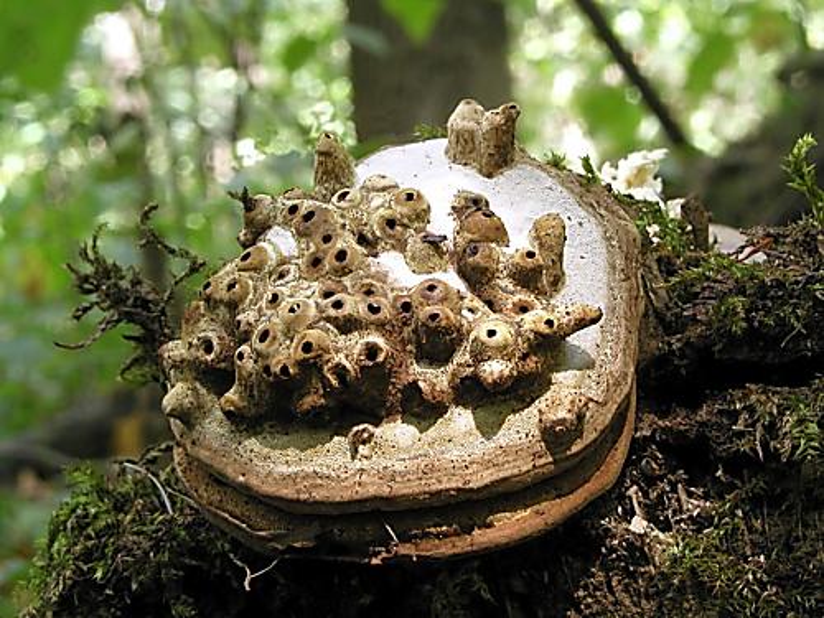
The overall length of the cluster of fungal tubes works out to 117 mm.
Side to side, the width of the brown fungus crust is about 134 mm.
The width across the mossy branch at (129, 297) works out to 47 mm.
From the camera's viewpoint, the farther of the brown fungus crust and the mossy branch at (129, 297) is the mossy branch.
